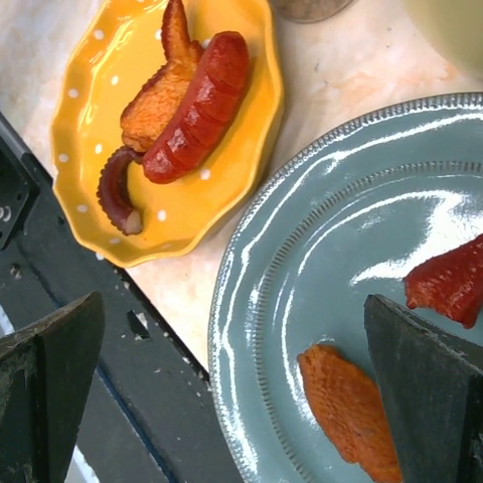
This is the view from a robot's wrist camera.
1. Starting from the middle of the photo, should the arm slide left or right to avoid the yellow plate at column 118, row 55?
Right.
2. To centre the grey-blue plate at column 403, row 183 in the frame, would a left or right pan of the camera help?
Right.
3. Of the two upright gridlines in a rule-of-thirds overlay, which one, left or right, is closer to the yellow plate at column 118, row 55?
Left.
